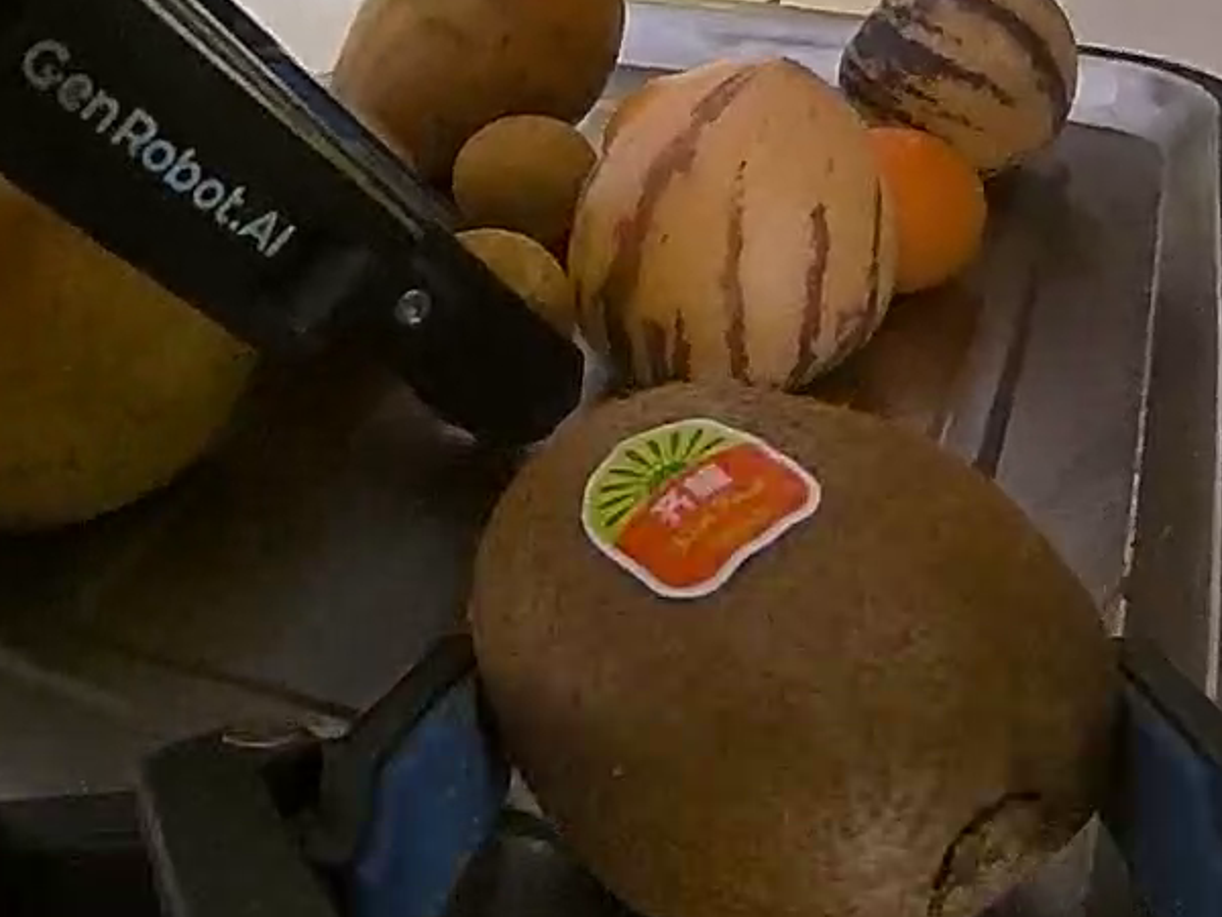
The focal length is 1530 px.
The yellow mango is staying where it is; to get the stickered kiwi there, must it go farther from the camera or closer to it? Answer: farther
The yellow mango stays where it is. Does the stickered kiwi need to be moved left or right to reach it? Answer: left
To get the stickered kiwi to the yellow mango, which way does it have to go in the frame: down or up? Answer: up
